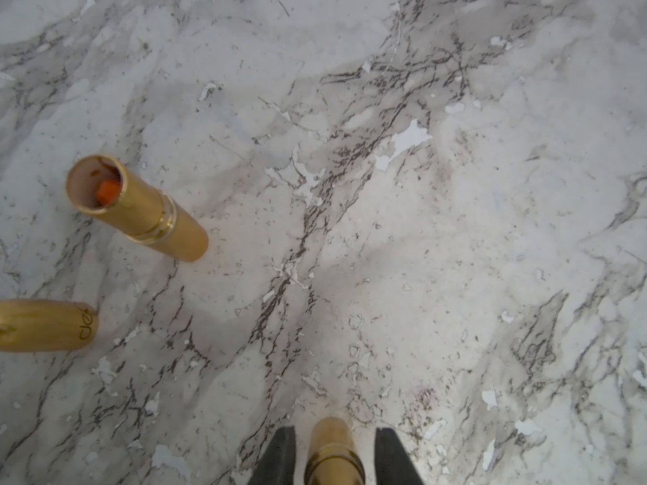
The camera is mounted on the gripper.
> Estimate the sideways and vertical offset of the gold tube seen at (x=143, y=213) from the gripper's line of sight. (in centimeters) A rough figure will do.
left 6, up 6
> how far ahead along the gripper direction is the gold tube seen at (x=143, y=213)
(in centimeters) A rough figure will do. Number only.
3
